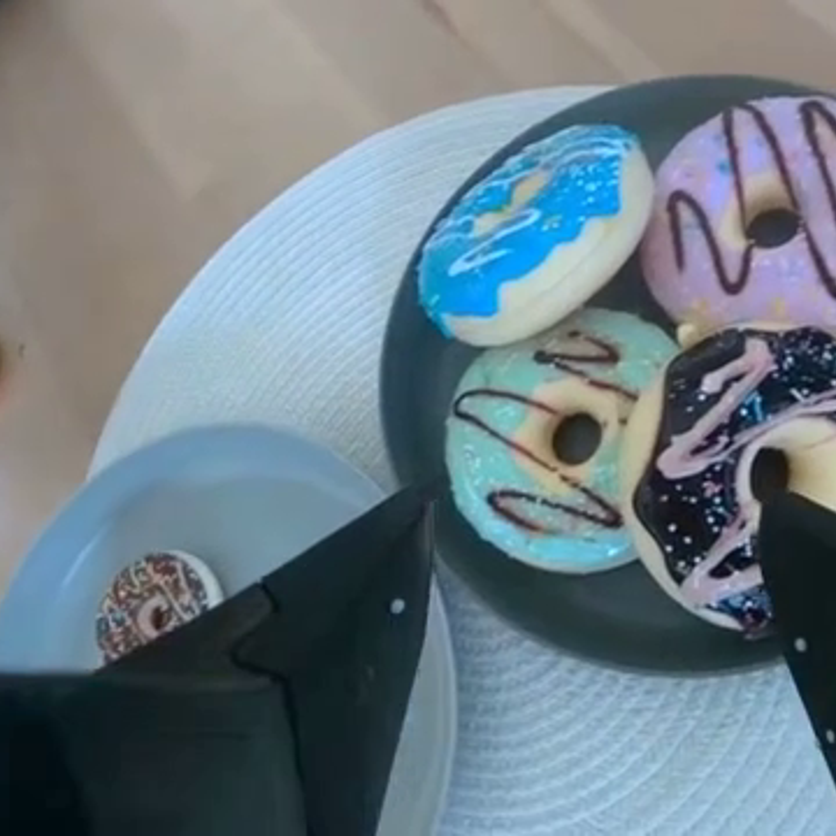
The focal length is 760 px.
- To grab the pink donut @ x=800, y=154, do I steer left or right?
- Right.
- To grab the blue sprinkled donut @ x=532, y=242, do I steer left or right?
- Left.
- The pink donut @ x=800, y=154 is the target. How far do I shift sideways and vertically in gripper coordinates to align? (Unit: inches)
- 3in right; 2in up.
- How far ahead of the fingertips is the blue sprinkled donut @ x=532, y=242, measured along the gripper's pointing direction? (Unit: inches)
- 5in.
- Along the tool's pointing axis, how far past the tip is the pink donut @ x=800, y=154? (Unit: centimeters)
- 15cm.
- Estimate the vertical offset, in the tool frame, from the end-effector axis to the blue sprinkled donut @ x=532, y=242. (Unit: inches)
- 1in up.
